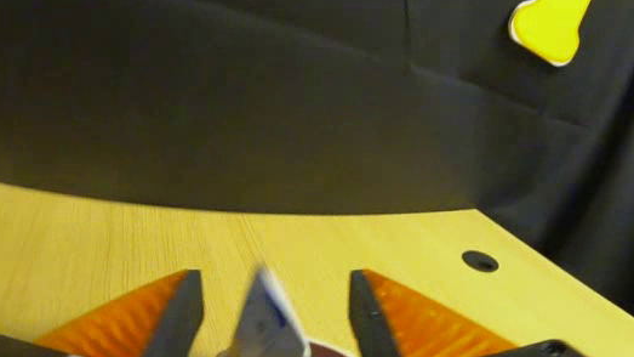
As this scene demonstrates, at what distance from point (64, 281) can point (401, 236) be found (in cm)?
36.0

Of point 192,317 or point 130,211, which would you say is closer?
point 192,317

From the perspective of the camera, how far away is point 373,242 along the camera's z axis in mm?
432

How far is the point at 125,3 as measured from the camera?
22.2cm

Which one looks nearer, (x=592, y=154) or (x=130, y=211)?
(x=130, y=211)

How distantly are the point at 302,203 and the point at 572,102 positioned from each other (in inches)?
16.78

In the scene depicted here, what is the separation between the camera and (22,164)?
28.7 cm

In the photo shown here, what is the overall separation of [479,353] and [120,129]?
0.31m

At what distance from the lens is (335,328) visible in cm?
29.9

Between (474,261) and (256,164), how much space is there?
29.5 cm

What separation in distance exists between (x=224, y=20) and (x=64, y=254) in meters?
0.25

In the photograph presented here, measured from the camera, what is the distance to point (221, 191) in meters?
0.38

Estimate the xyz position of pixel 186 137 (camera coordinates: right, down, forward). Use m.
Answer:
(-0.113, -0.037, 0.321)

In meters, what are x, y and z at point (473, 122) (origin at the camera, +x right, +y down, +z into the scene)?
(0.181, -0.067, 0.418)

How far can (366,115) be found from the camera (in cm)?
36.0

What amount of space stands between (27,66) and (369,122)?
12.14 inches

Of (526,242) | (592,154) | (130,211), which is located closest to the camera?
(130,211)

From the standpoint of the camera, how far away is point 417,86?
0.36 m

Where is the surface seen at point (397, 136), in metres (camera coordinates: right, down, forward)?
(0.083, -0.047, 0.392)

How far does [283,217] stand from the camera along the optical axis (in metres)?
0.43

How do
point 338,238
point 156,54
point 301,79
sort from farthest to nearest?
point 338,238 > point 301,79 > point 156,54

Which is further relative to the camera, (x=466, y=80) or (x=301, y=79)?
(x=466, y=80)

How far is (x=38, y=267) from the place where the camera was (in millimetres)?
245
